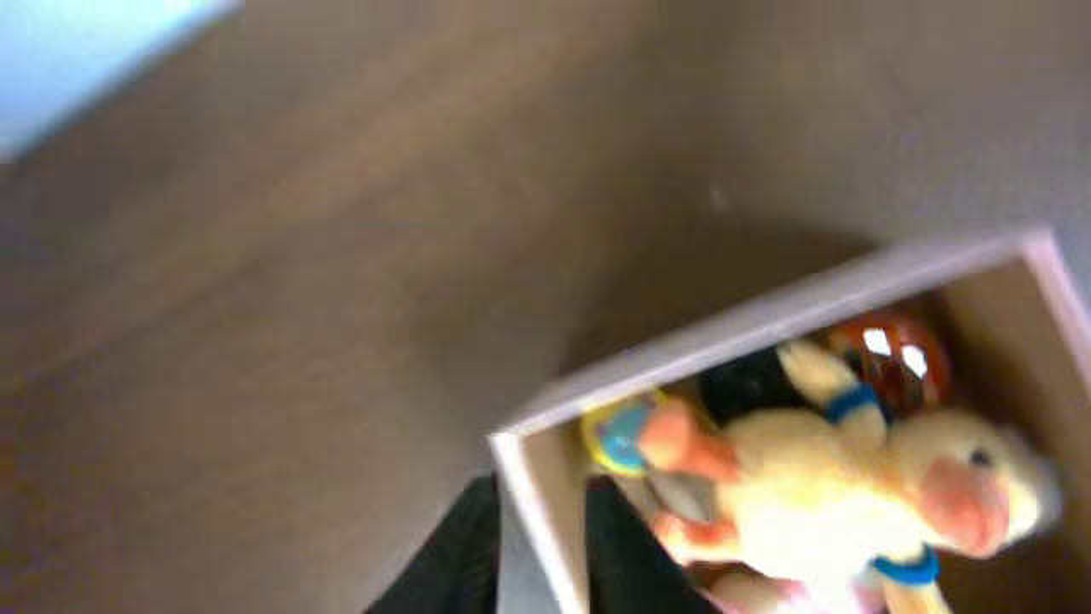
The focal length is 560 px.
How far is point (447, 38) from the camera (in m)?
0.310
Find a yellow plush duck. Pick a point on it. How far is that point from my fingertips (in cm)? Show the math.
Where the fingertips would meet: pixel (542, 504), depth ≈ 9.5 cm
Yellow plush duck: pixel (849, 492), depth ≈ 19.8 cm
Forward = object depth - fingertip depth = 19.8 - 9.5 = 10.3 cm
Right of the fingertips ≈ 11.0 cm
Down from the fingertips ≈ 3.2 cm
Total distance = √(forward² + right² + down²) = √(10.3² + 11.0² + 3.2²) = 15.4 cm
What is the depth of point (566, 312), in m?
0.301
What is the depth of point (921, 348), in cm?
22.1
